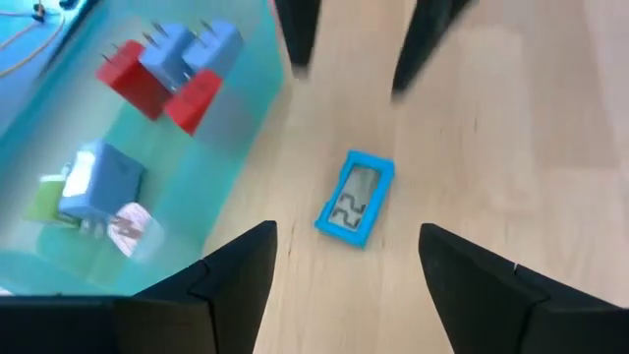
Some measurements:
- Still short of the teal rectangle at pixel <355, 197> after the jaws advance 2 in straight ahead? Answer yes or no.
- Yes
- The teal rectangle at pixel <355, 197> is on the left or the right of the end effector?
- Right
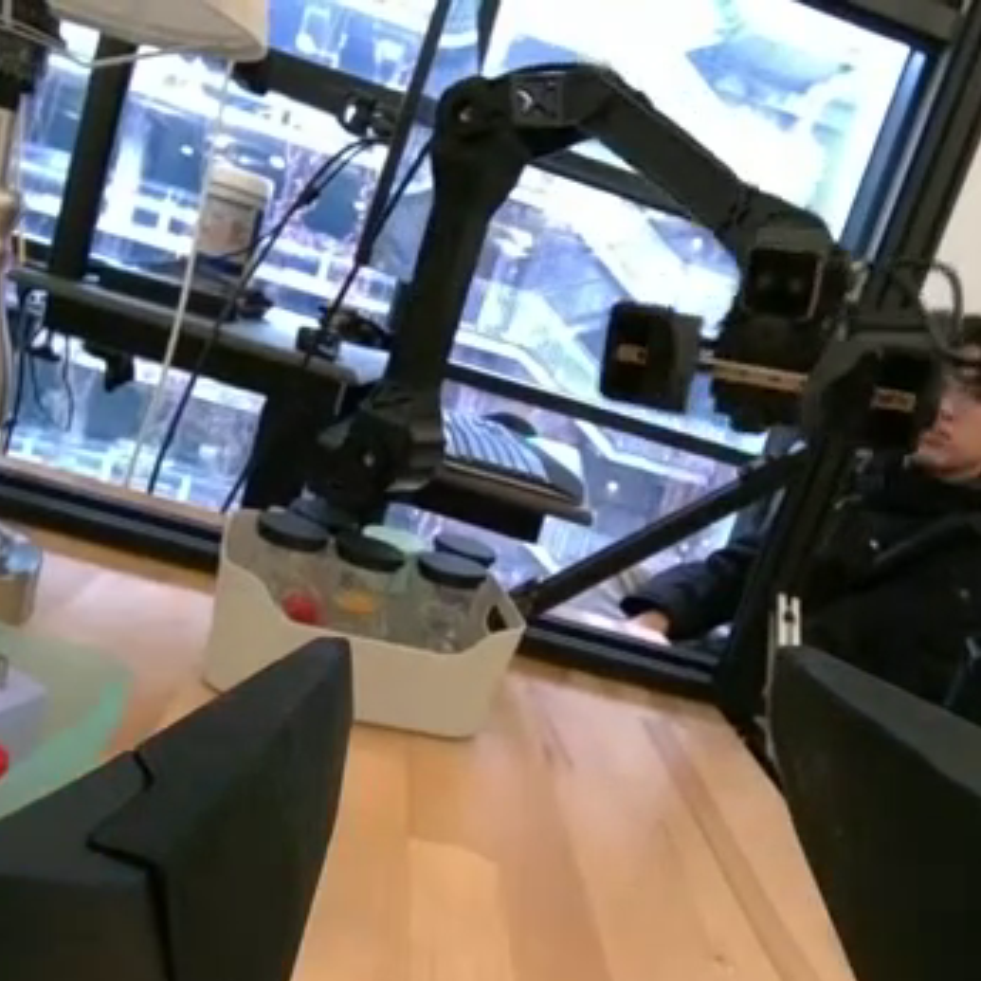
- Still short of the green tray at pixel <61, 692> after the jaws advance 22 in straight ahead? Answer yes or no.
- No
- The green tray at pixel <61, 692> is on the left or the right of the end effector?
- Left
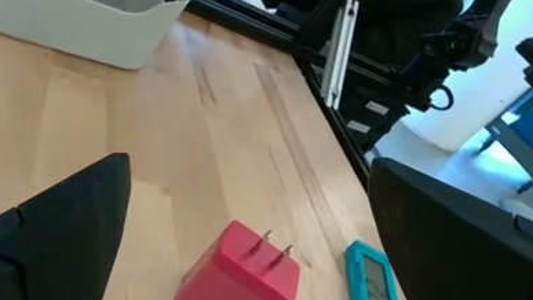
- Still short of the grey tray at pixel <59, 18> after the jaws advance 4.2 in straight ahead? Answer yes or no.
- Yes
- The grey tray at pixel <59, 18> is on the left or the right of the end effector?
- Left
